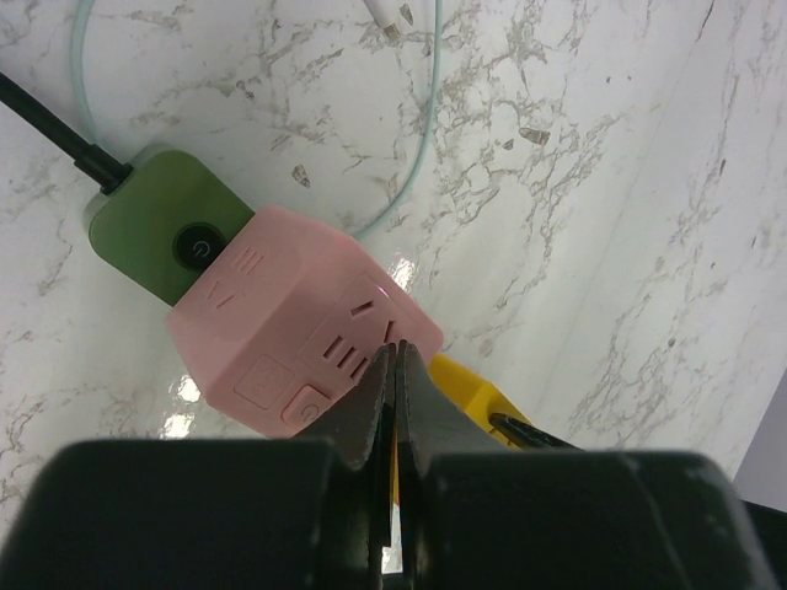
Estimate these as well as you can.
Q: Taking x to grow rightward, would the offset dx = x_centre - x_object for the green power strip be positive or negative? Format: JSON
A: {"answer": "positive"}
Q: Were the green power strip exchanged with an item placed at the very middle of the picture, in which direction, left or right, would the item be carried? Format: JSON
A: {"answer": "left"}
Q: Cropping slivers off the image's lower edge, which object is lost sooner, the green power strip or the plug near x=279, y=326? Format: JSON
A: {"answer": "the plug"}
